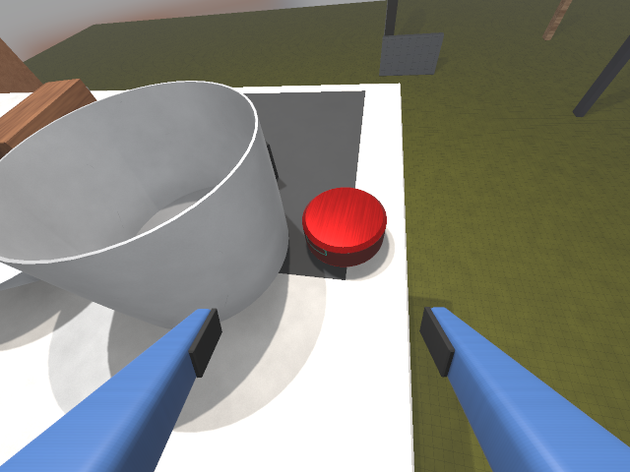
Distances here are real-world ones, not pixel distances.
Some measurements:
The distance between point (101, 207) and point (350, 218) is 256 millimetres.
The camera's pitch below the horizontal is 54°.
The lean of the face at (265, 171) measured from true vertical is 0°.
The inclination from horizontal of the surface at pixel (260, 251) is 89°.
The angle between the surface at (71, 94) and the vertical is 1°.
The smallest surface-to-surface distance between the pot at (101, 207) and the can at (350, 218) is 18 millimetres.
